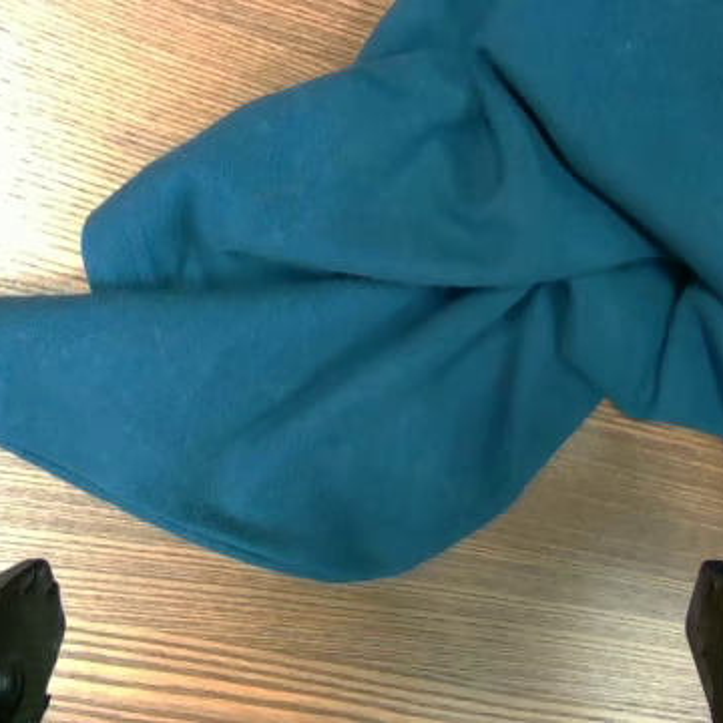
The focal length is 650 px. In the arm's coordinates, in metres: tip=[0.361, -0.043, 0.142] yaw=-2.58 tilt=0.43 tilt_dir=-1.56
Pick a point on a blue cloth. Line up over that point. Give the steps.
Blue cloth: at (609, 199)
Going straight down, the gripper lands at: (285, 422)
Offset right in the picture ~ 0.117 m
Offset up in the picture ~ 0.081 m
Picture right, in the arm's axes = (cos(yaw), sin(yaw)) = (cos(-2.58), sin(-2.58)) = (-0.846, -0.533)
Picture up, in the arm's axes = (-sin(yaw), cos(yaw)) = (0.533, -0.846)
Move = offset right * picture right + offset up * picture up = 0.117 * (-0.846, -0.533) + 0.081 * (0.533, -0.846) = (-0.056, -0.131) m
Goal = tip + move = (0.361, -0.043) + (-0.056, -0.131) = (0.305, -0.174) m
Distance to move = sqrt((-0.056)**2 + (-0.131)**2) = 0.142 m
Lined up to begin with (within 0.02 m)? 0.142 >= 0.02, so no
